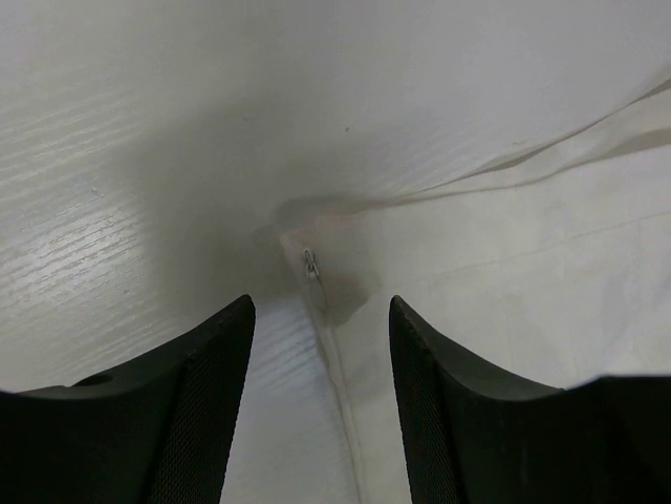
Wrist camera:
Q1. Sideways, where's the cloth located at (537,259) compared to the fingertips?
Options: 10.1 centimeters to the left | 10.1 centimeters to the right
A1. 10.1 centimeters to the right

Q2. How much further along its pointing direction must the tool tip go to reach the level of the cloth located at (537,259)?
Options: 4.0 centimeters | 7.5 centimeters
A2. 4.0 centimeters

